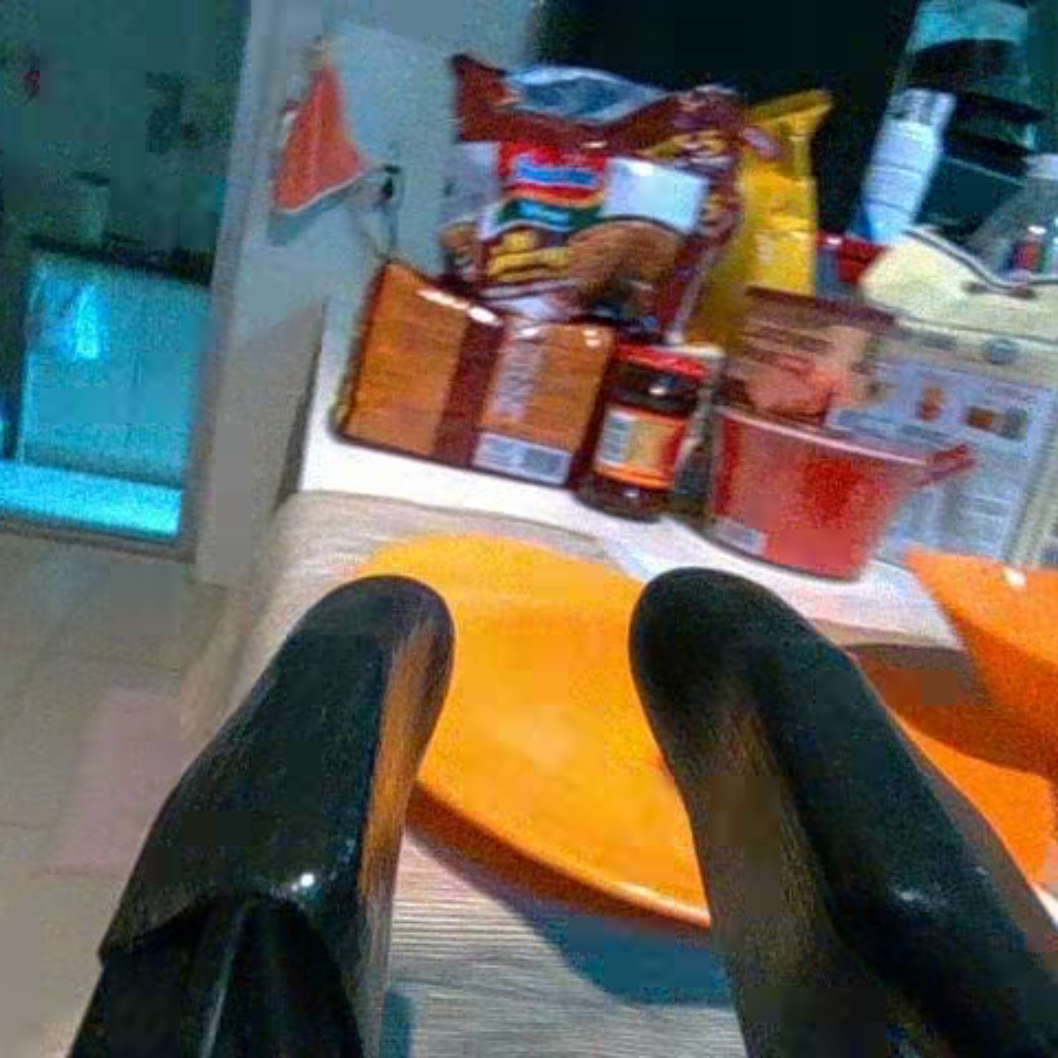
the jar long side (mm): 111
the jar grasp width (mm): 55
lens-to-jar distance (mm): 563
